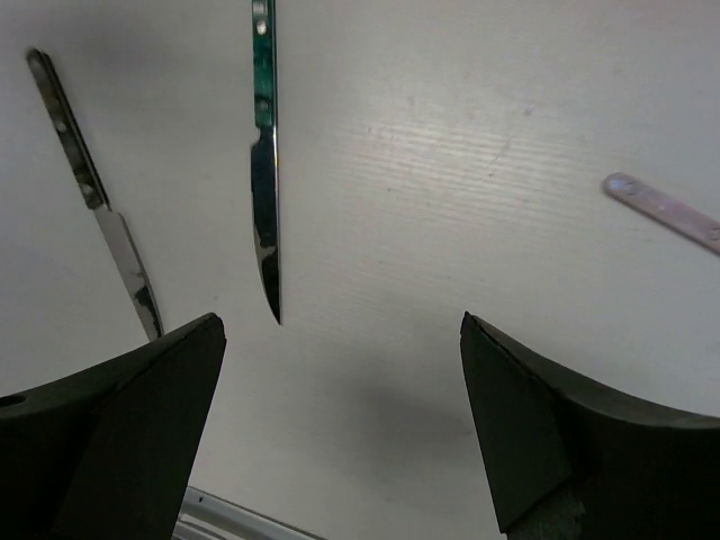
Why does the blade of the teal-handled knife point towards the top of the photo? It does not; it points towards the bottom.
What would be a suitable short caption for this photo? Knives lying before a dark two-fingered gripper
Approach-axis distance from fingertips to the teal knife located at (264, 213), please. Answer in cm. 12.2cm
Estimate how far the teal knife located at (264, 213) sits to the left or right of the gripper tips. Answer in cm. left 5.4cm
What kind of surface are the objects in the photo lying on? A plain, pale, flat surface
